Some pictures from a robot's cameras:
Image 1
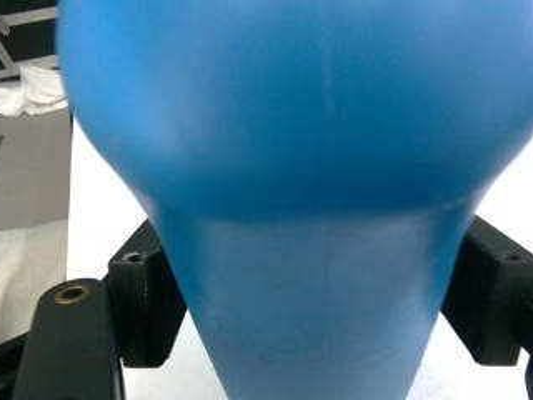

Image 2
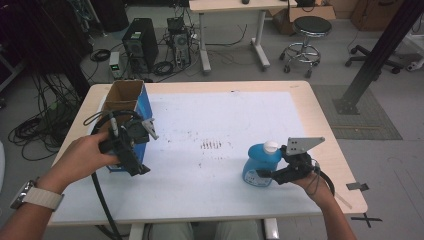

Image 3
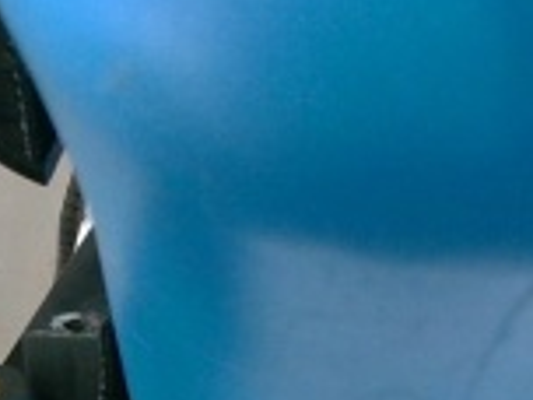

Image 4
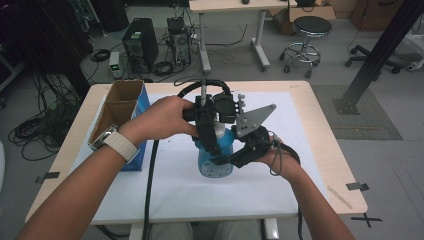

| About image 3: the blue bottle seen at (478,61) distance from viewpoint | 3.8 cm. |
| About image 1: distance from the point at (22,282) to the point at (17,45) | 180.8 cm. |
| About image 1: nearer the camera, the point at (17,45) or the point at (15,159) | The point at (15,159). |
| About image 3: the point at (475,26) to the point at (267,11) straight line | 1.0 cm. |
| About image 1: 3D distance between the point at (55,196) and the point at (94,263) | 125.0 cm. |
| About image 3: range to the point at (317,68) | 3.8 cm. |
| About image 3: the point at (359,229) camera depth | 4.3 cm. |
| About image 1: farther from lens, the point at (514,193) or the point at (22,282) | The point at (22,282). |
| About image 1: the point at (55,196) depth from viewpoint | 128.9 cm. |
